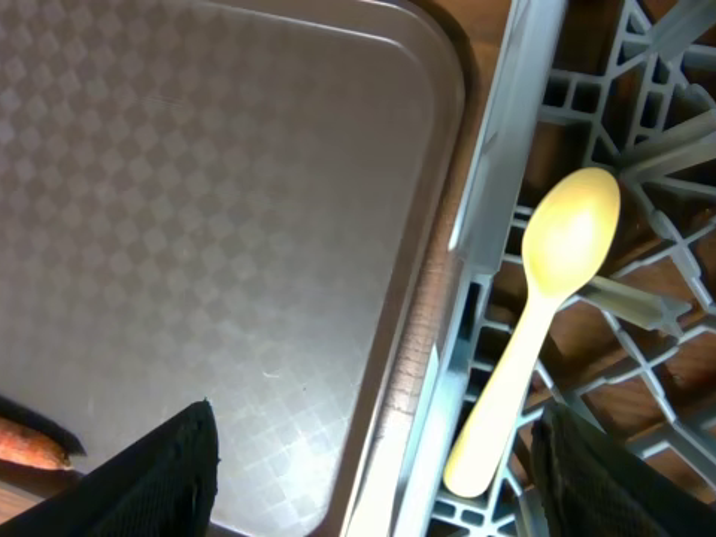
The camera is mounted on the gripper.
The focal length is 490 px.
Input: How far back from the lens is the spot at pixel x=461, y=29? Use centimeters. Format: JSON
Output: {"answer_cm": 22.7}
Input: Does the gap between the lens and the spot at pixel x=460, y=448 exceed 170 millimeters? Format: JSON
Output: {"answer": true}
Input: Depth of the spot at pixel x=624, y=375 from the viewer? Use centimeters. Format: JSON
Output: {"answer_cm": 20.0}
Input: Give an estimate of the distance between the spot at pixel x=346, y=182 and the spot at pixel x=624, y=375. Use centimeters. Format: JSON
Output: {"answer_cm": 15.2}
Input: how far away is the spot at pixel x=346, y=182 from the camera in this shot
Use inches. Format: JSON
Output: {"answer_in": 9.5}
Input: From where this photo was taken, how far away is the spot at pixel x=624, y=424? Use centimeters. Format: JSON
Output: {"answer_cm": 22.1}
